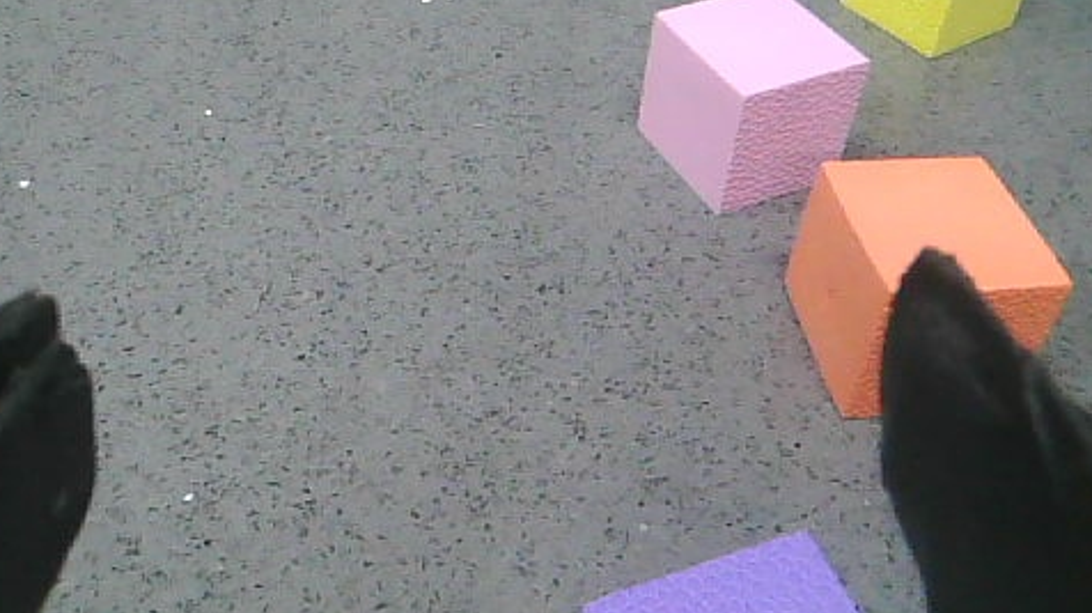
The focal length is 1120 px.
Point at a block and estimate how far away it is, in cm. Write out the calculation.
Location: (753, 88)
Edges: (673, 164), (813, 15)
Size in pixels = sqrt((813 - 673)^2 + (164 - 15)^2) = 204 px
Real size ≈ 8.2 cm
Distance from the camera = focal length * real size / size in pixels = 1120 * 8.2 / 204 = 45.0 cm
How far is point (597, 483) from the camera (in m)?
0.348
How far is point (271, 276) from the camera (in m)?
0.409
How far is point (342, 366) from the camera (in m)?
0.378
